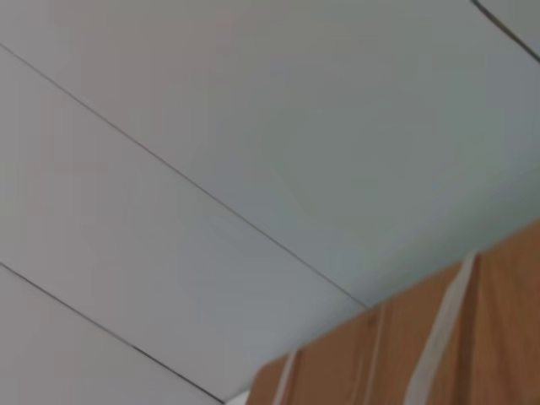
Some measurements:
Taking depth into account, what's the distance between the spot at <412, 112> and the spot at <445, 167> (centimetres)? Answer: Estimated: 8.1 cm.
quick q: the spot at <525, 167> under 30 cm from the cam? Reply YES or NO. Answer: NO
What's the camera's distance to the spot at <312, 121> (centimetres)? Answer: Estimated at 64.6 cm.
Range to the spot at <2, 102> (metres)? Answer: I'd estimate 0.747 m.
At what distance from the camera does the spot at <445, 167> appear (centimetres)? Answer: It's 62.2 cm away.
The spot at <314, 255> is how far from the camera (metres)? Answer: About 0.771 m from the camera.
